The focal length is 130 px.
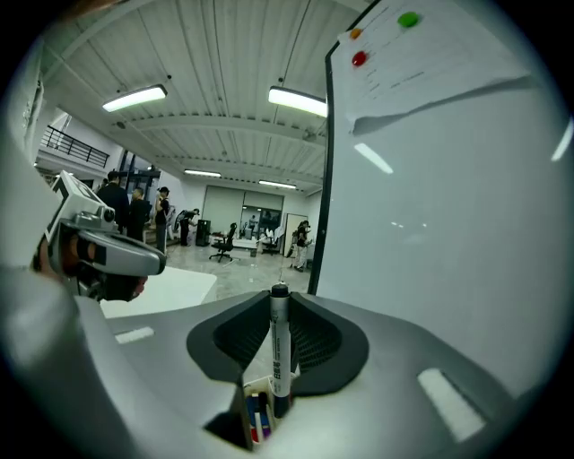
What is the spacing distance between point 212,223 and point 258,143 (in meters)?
3.348

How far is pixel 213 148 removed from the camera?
2.895 metres

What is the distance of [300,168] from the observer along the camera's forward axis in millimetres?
3802

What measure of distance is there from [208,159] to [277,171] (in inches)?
85.26

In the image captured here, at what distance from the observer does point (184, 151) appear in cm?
302.9

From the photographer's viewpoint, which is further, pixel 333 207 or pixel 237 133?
pixel 237 133

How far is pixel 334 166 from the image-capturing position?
0.189m

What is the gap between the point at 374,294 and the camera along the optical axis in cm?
10.7

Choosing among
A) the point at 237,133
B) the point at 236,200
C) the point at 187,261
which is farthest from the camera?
the point at 236,200

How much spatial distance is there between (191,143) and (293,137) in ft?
8.401

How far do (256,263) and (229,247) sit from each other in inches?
38.31

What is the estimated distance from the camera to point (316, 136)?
1.714m

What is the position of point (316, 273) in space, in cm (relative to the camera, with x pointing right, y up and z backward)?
(5.0, -7.4, -20.3)

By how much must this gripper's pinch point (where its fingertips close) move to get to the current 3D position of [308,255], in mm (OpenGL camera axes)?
(777, -898, -4220)

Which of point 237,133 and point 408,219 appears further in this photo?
point 237,133

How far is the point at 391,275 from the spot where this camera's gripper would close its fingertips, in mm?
101

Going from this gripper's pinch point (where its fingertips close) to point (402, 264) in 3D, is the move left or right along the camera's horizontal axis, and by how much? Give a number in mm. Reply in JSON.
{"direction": "right", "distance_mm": 104}

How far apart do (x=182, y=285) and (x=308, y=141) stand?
7.917 ft

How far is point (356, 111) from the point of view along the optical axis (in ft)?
0.466

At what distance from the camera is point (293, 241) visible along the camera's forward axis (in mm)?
4170

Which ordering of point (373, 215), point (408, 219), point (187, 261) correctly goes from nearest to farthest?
point (408, 219), point (373, 215), point (187, 261)

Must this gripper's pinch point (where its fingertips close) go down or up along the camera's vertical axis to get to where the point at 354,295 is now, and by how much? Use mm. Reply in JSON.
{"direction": "down", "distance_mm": 22}

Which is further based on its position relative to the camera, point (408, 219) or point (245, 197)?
point (245, 197)

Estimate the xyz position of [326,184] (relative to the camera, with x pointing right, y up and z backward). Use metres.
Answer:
(0.067, 0.068, -0.204)

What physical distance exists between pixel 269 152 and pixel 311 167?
1237 mm

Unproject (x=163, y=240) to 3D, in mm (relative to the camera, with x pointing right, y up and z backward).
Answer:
(-3107, -356, -2798)

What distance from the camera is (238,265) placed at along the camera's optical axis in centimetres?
356.4
